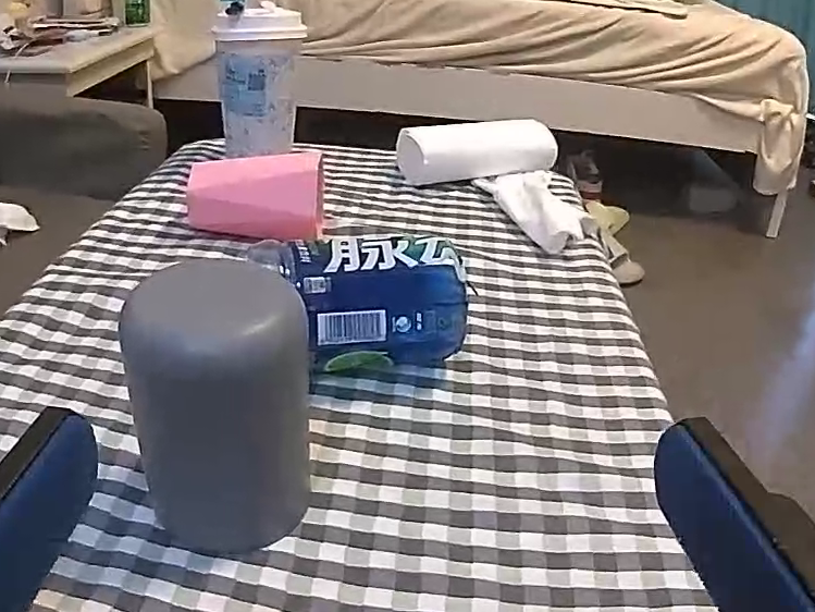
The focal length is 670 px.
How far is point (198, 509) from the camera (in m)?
0.227
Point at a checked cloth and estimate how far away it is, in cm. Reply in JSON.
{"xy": [381, 580], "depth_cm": 23.1}
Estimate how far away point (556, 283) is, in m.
0.453
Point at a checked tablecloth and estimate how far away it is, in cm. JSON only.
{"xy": [435, 580], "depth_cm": 23.2}
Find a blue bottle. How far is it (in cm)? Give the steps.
Location: (392, 308)
Opposite edges: (359, 236), (366, 353)
Size in pixels = √((366 − 359)² + (353 − 236)²) = 117 px
Physical size ≈ 6.1 cm
Distance from the camera = focal length × physical size / size in pixels = 670 × 6.1 / 117 = 34.9 cm
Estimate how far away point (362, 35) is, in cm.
168.1
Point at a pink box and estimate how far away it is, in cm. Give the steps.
Location: (256, 194)
Opposite edges: (187, 199), (322, 196)
Size in pixels = √((322 − 187)² + (199 − 196)²) = 135 px
Physical size ≈ 9.8 cm
Distance from the camera = focal length × physical size / size in pixels = 670 × 9.8 / 135 = 48.6 cm
